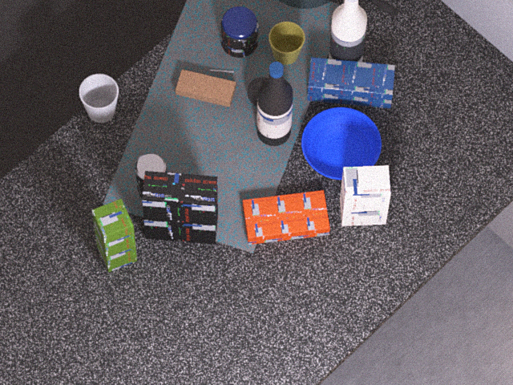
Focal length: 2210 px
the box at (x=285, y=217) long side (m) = 0.2
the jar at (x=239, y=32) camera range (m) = 4.9
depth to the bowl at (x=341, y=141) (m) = 4.9
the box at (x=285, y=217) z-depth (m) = 4.8
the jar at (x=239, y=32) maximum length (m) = 0.1
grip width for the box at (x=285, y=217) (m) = 0.1
